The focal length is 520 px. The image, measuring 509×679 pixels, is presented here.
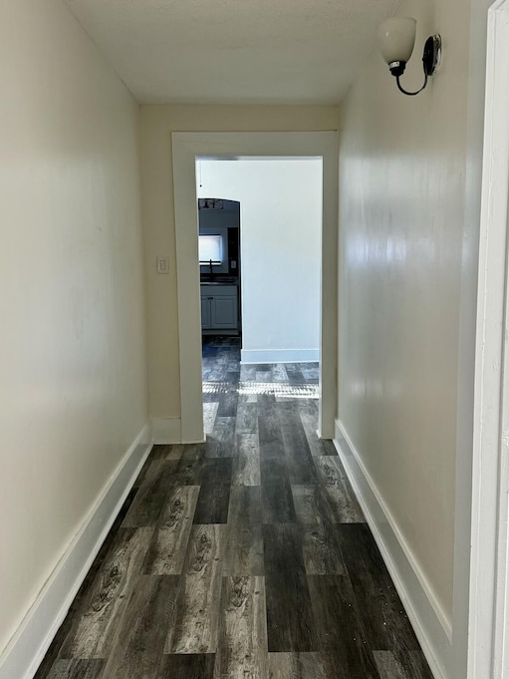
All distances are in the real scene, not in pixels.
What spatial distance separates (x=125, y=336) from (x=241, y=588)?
1.54 m

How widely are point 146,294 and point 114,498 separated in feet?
4.78

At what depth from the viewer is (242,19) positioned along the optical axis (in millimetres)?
2129

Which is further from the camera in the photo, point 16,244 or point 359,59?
point 359,59

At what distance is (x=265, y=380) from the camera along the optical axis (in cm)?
565

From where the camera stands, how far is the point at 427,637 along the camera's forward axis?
1704mm

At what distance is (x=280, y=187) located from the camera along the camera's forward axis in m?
6.21

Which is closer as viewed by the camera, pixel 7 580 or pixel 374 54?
pixel 7 580

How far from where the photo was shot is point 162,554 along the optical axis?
236 cm

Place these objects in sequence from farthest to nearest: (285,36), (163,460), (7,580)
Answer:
(163,460) > (285,36) > (7,580)

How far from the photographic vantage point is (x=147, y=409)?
3.72m

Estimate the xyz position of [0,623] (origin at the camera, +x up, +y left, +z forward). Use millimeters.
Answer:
(-779, 697, 1490)

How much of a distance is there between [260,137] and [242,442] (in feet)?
6.96

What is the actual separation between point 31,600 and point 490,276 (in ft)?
5.47

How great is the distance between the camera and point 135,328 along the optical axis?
3.34 m

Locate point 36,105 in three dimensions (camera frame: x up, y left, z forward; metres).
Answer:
(0.77, 0.72, 1.73)

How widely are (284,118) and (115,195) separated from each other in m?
1.36

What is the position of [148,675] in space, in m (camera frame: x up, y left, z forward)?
(-1.03, 0.32, 1.66)

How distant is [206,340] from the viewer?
8.35m

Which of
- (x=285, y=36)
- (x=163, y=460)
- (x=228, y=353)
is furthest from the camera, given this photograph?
(x=228, y=353)

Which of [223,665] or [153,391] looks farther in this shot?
[153,391]

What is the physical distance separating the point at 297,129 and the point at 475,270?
2534 millimetres

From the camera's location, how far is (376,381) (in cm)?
247
